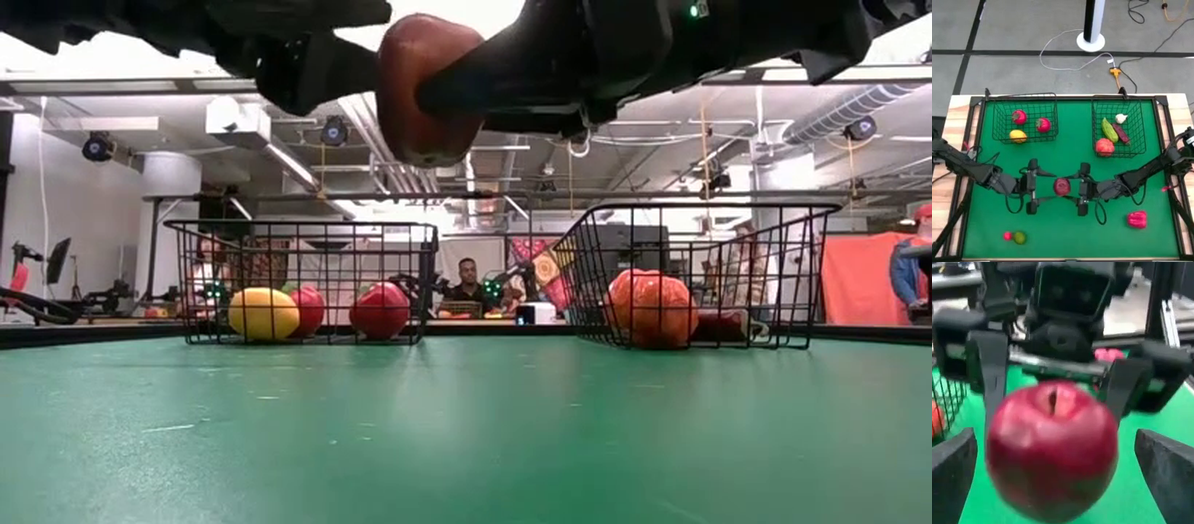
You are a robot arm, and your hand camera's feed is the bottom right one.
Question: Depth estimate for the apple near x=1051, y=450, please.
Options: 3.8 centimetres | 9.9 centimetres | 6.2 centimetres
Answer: 9.9 centimetres

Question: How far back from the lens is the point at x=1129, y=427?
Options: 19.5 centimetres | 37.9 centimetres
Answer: 37.9 centimetres

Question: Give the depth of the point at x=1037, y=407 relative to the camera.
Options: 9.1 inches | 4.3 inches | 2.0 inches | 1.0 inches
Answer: 4.3 inches

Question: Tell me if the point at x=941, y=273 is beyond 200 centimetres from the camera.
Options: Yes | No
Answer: No

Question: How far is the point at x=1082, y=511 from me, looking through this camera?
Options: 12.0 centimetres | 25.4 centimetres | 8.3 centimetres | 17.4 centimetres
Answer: 12.0 centimetres

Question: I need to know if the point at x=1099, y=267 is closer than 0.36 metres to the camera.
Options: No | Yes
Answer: Yes

